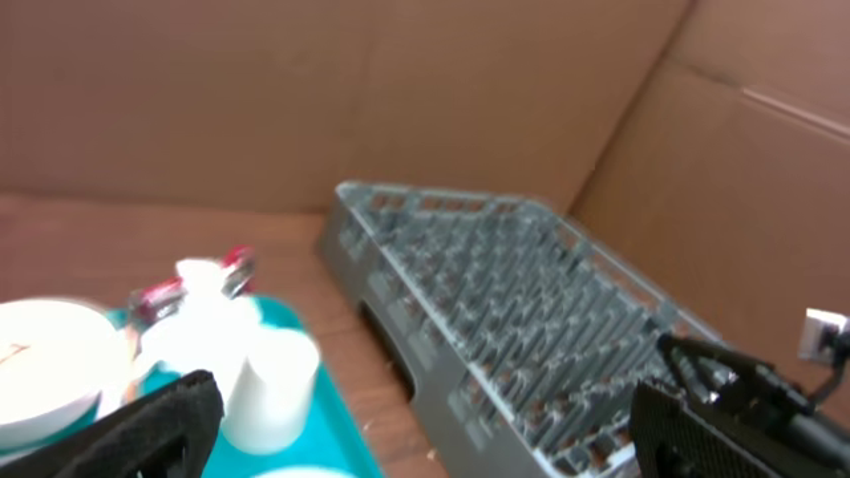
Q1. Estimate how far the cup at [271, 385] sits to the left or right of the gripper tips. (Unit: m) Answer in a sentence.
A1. The lateral offset of the cup at [271, 385] from the gripper fingertips is 0.123 metres left.

